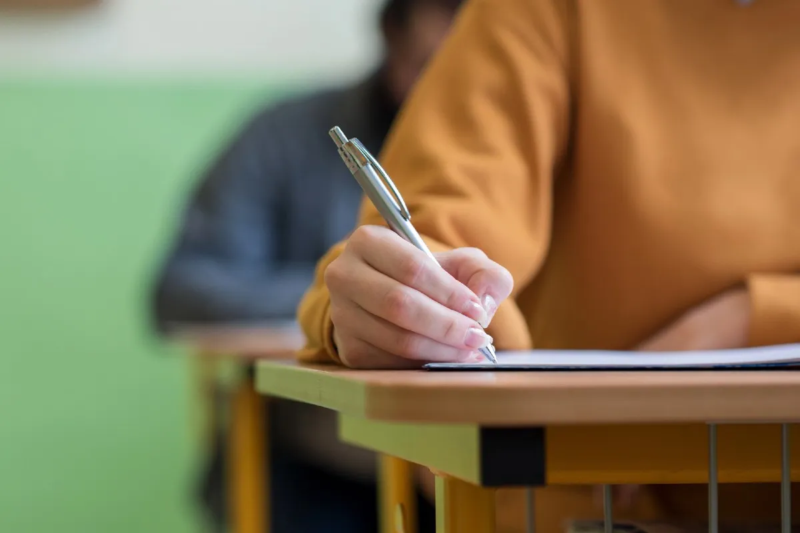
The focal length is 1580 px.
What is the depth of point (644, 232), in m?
0.876
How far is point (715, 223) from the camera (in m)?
0.867
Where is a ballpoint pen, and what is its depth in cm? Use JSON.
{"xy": [384, 196], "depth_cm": 68.6}
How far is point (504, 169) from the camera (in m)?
0.859
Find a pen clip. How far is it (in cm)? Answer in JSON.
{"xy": [384, 178], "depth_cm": 69.5}
